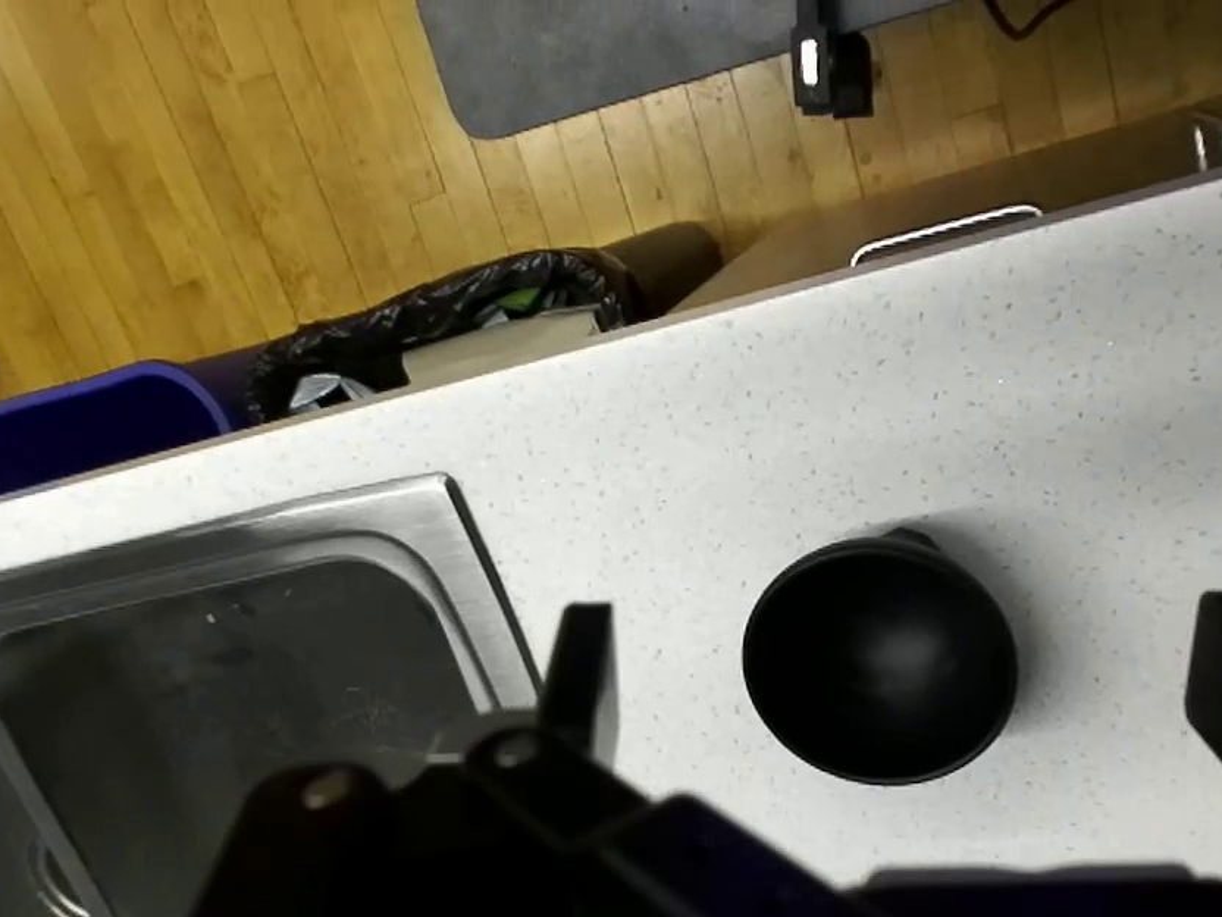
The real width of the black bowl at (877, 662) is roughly 124mm.
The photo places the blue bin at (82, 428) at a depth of 1134mm.
